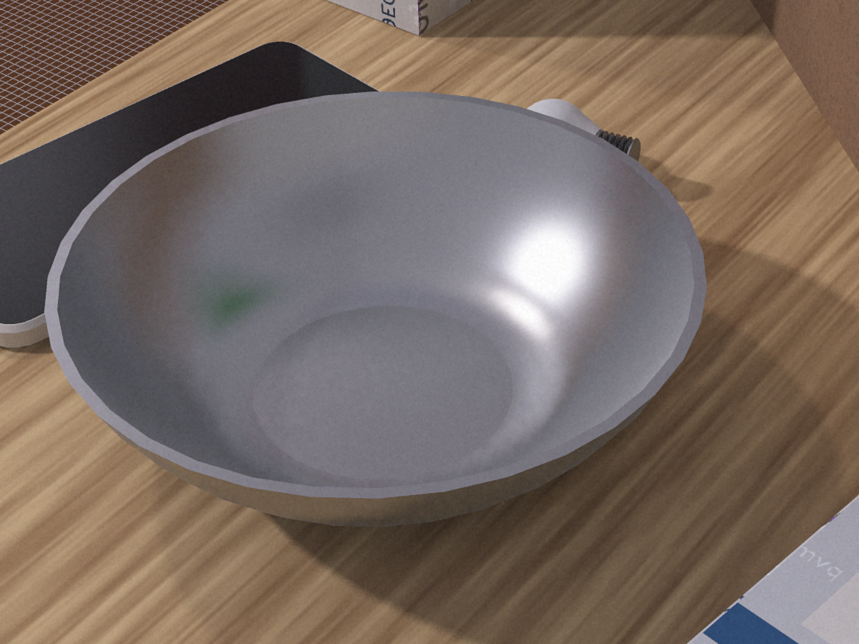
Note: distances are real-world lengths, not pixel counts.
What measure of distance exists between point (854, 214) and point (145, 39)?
1.65 meters

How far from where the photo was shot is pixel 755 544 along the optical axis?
39.1 centimetres

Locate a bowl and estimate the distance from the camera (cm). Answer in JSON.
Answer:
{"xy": [376, 304], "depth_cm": 45.7}

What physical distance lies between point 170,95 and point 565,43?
0.449 ft

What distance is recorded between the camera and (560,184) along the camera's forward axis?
45.2 centimetres

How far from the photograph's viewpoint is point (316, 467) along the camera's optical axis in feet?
1.34

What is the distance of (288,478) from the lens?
1.329 feet

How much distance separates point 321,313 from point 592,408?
0.09 m

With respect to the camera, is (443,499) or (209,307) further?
(209,307)

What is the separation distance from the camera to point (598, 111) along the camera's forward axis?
538 mm

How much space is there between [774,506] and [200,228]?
169 mm

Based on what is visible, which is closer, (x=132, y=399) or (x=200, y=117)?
(x=132, y=399)

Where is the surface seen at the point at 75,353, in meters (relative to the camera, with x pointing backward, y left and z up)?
(-0.390, 0.083, -0.007)

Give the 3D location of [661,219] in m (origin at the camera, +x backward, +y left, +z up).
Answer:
(-0.423, -0.059, 0.026)

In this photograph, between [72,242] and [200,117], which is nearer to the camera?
[72,242]

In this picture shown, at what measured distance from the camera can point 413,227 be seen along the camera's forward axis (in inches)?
18.39

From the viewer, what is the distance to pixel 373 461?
410 mm

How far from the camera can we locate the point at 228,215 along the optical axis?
0.46m
